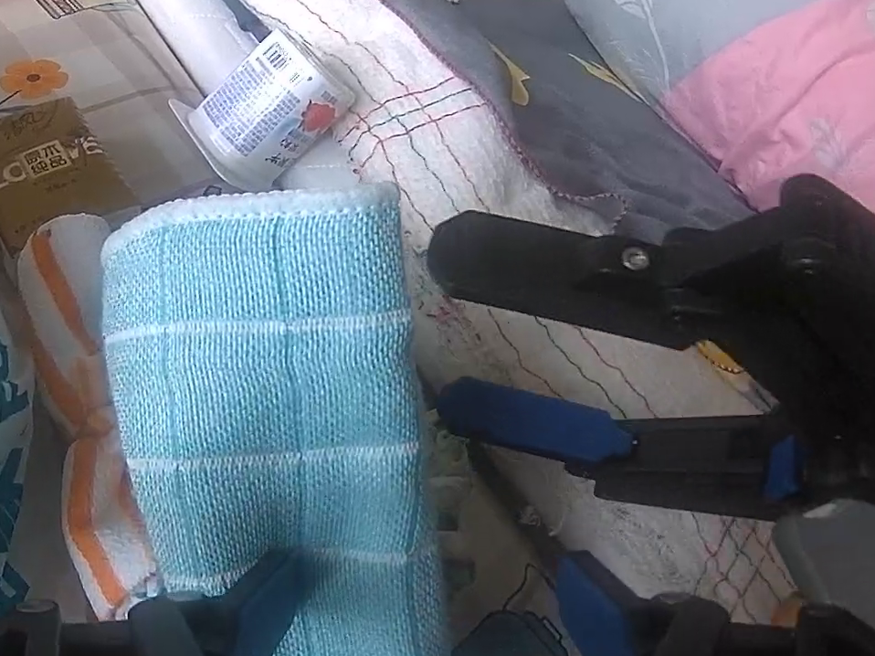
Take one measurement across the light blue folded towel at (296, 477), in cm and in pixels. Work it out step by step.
Physical span: about 6.1 cm
Opposite edges: (136, 498), (429, 460)
Span in the image = sqrt((429 - 136)^2 + (498 - 460)^2) = 295 px
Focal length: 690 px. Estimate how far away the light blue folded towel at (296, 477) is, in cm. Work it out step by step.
Depth = focal length * physical span / span in the image = 690 * 6.1 / 295 = 14.3 cm
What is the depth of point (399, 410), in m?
0.134
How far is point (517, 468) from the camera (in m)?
0.272
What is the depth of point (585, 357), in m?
0.267
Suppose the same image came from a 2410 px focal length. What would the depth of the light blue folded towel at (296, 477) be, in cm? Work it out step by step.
Depth = focal length * physical span / span in the image = 2410 * 6.1 / 295 = 49.8 cm
